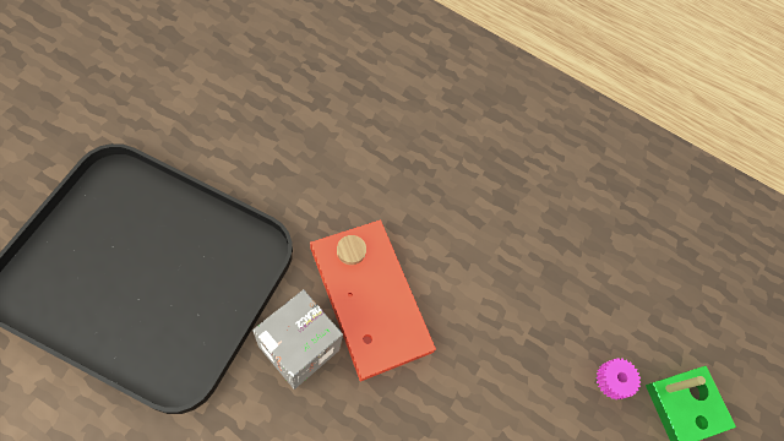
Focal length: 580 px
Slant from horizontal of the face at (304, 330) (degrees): 0 deg
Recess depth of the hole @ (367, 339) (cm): 0.9 centimeters
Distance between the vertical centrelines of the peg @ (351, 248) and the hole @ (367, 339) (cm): 9.8 centimeters
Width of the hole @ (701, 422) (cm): 1.4 centimeters
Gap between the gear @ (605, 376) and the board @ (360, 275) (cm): 18.2 centimeters
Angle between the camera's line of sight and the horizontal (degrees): 65 deg
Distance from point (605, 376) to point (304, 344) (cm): 32.2 centimeters
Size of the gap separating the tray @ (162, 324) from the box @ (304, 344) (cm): 1.6 centimeters
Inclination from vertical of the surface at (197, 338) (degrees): 90 deg
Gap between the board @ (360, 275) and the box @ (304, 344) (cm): 0.9 centimeters
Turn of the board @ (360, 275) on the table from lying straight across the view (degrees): 68 deg
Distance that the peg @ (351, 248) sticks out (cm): 0.8 centimeters
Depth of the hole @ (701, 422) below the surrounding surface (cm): 1.1 centimeters
